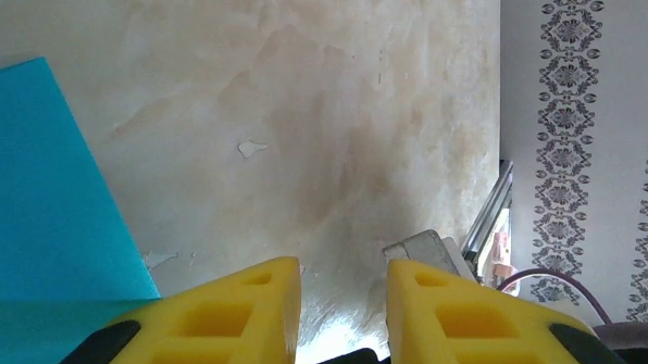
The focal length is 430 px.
the paper at (x=44, y=184) depth value = 0.106 metres
the paper at (x=44, y=184) up/down offset (gripper frame) = up by 0.011 metres
the paper at (x=44, y=184) side-to-side offset = left by 0.076 metres
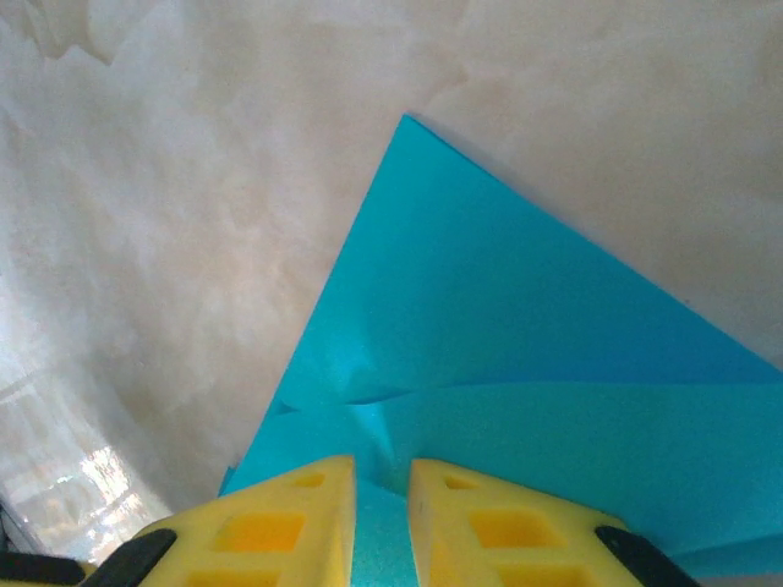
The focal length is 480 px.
the paper at (x=514, y=341) depth value = 0.071 metres
the paper at (x=514, y=341) up/down offset (gripper frame) = up by 0.036 metres
the paper at (x=514, y=341) side-to-side offset = right by 0.017 metres
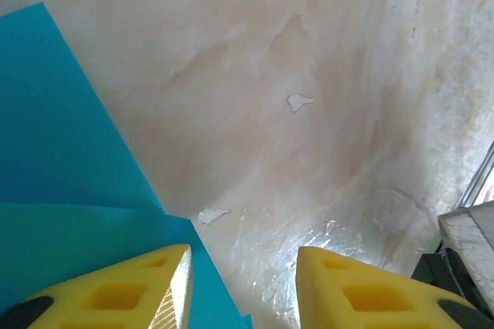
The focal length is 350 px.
the blue paper at (x=35, y=150) depth value = 0.066 metres
the blue paper at (x=35, y=150) up/down offset (gripper frame) = up by 0.040 metres
the blue paper at (x=35, y=150) side-to-side offset = left by 0.040 metres
